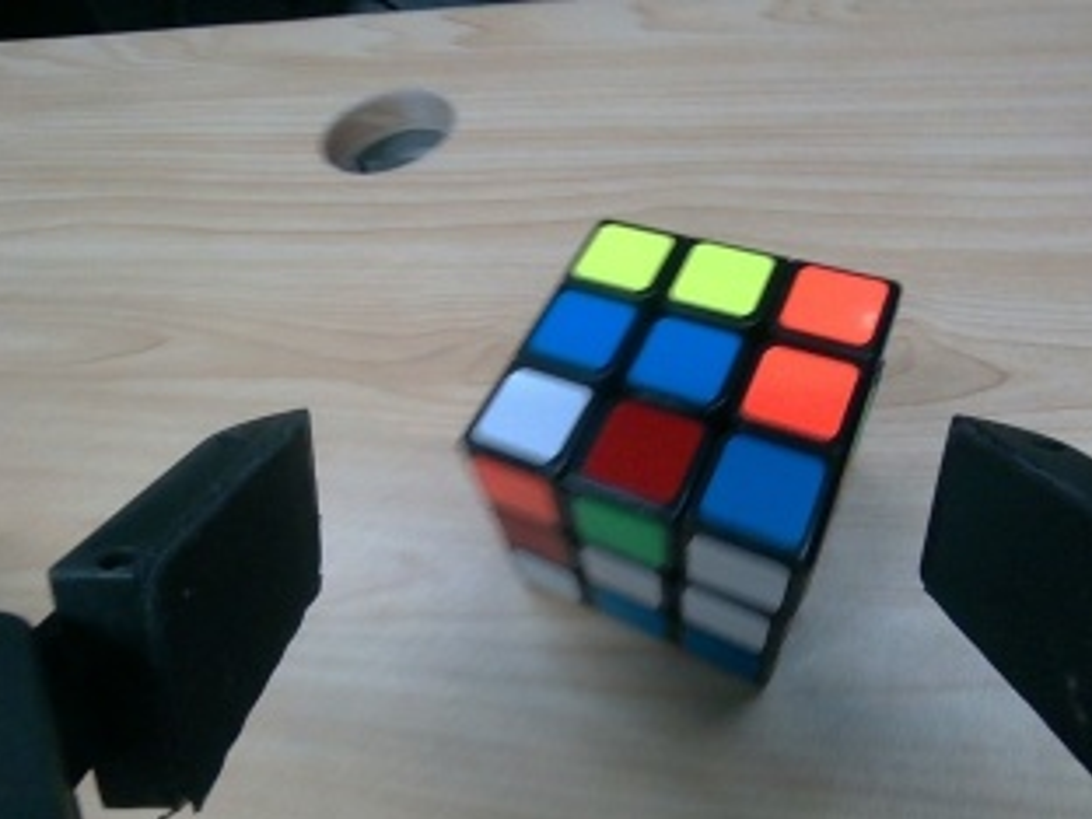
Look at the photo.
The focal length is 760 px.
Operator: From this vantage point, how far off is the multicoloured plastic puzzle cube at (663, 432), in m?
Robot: 0.115 m or so.
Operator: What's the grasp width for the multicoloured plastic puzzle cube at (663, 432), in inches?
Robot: About 2.1 in, judging by the image.
